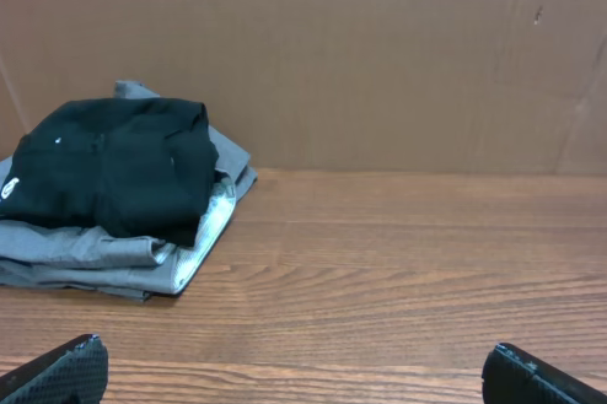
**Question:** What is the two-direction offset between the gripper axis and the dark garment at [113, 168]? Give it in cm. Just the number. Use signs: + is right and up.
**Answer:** -17.4, -5.2

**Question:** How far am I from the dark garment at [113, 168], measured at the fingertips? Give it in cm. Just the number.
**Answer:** 33.9

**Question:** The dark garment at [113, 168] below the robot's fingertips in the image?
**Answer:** no

